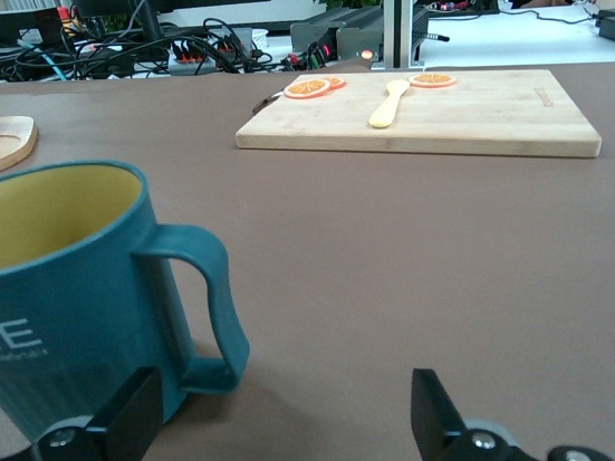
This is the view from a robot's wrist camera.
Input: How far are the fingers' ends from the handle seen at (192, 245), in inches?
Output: 2.6 inches
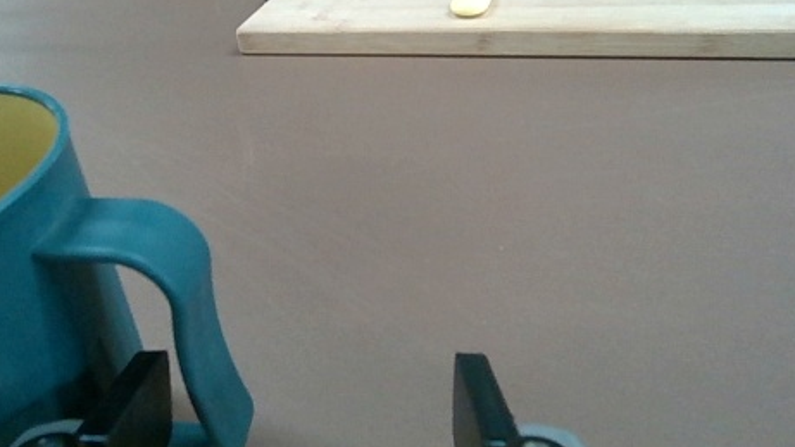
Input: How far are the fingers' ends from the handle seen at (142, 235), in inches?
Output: 2.6 inches
